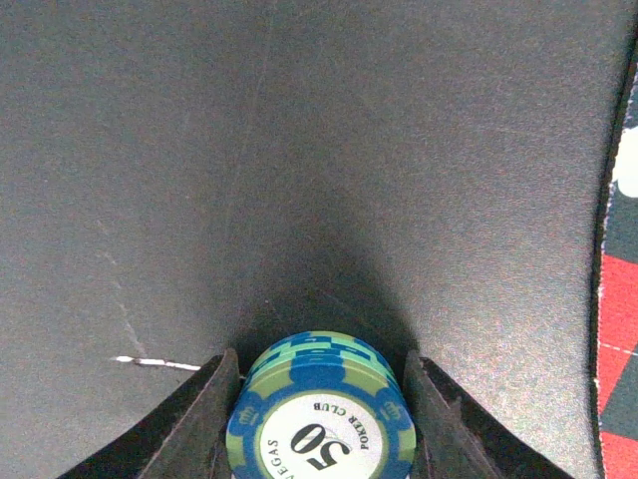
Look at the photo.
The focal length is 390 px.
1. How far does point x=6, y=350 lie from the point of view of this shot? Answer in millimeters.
96 millimeters.
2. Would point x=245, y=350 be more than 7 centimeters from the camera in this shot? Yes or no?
Yes.
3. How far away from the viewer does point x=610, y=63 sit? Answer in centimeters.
8.0 centimeters.
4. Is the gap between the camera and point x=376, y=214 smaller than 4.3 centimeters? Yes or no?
No.
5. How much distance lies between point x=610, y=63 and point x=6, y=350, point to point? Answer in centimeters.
15.3 centimeters.
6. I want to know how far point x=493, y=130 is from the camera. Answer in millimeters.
84 millimeters.
